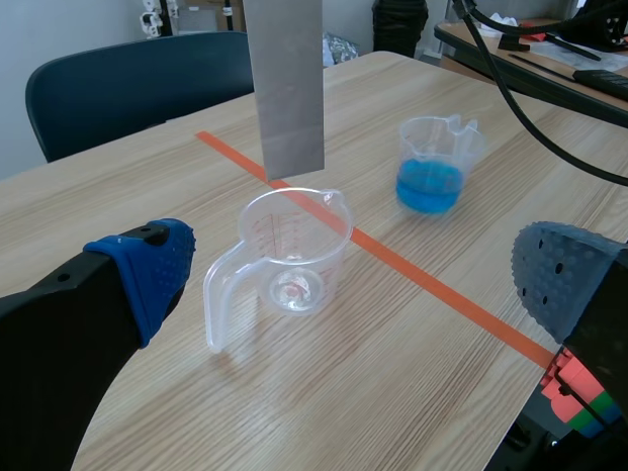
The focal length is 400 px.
1. Locate a dark blue chair with one point. If it isn't there, say N/A.
121,86
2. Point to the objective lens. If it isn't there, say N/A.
N/A
3. how far is pixel 615,55 from pixel 24,44 in real life
Reply in plain English.
The Euclidean distance from pixel 24,44 to pixel 615,55 measures 2.034 m.
4. From where this photo was taken, how far away is pixel 136,441? Reply in plain English.
The distance from the camera to pixel 136,441 is 0.278 m.
